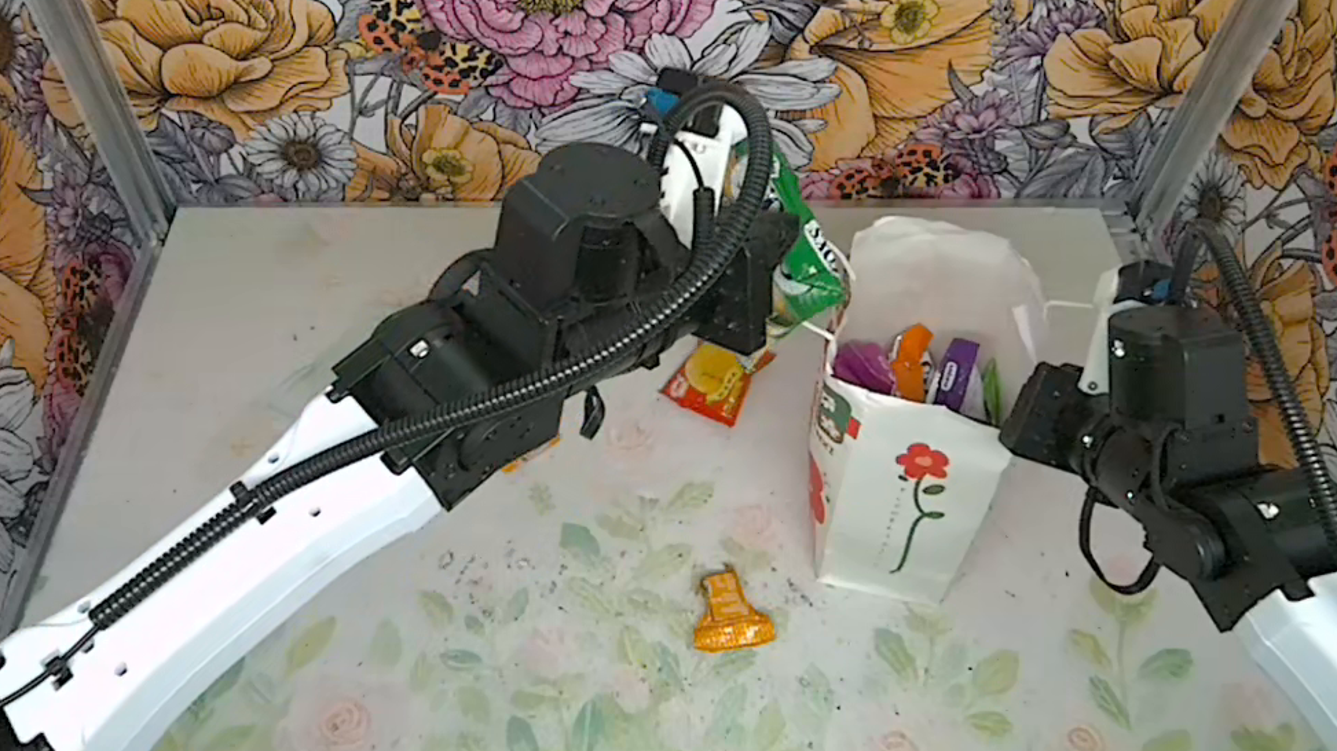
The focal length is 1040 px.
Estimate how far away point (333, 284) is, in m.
1.154
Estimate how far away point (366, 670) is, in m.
0.884
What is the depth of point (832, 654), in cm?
90.1
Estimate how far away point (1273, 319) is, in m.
1.069
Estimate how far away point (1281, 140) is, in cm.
105.3
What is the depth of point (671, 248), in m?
0.551
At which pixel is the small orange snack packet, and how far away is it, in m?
(729, 623), 0.899 m
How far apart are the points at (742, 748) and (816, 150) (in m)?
0.668
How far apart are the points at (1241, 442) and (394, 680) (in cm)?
65.5
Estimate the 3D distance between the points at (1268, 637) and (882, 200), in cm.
83.5
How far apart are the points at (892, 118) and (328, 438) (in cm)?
89.3
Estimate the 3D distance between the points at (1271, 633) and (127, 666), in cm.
51.3
